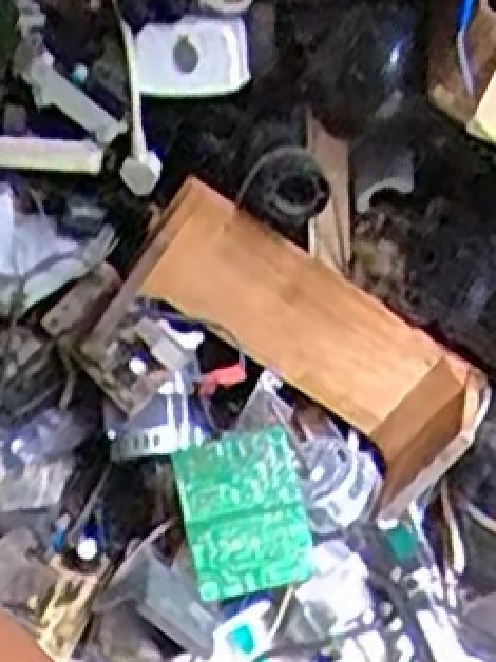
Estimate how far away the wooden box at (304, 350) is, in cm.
97.9
